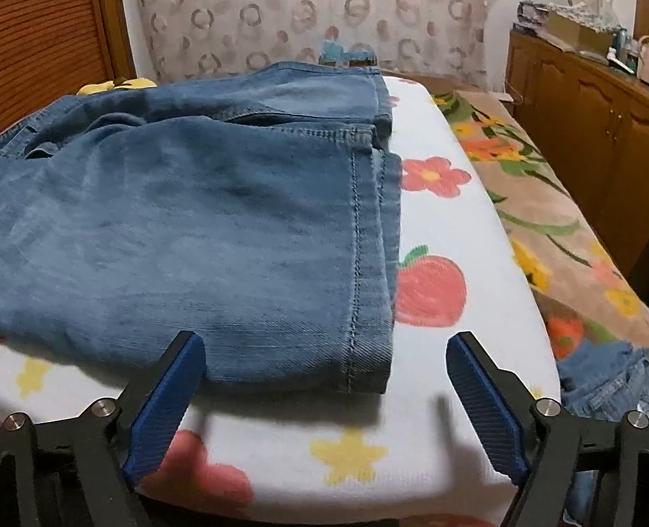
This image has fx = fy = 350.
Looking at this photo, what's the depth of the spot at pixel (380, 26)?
Roughly 5.4 ft.
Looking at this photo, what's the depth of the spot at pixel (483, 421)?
Roughly 0.3 ft.
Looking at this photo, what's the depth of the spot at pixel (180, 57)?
Roughly 5.9 ft.
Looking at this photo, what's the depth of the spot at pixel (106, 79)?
Roughly 3.4 ft.
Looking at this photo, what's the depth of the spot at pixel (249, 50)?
Roughly 5.8 ft.
